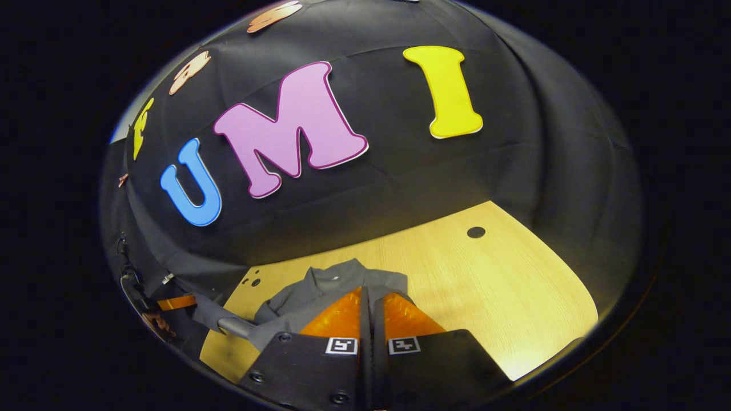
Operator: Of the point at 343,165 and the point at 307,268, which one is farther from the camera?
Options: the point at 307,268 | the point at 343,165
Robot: the point at 307,268
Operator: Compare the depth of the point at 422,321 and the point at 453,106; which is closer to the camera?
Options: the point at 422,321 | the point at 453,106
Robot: the point at 422,321
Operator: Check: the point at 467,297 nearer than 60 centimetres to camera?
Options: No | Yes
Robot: Yes
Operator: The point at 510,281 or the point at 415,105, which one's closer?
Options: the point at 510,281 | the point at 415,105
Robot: the point at 510,281
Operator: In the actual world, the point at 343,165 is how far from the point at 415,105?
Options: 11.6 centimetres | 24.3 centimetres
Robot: 24.3 centimetres
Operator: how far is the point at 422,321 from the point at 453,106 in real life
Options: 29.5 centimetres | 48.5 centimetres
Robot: 48.5 centimetres
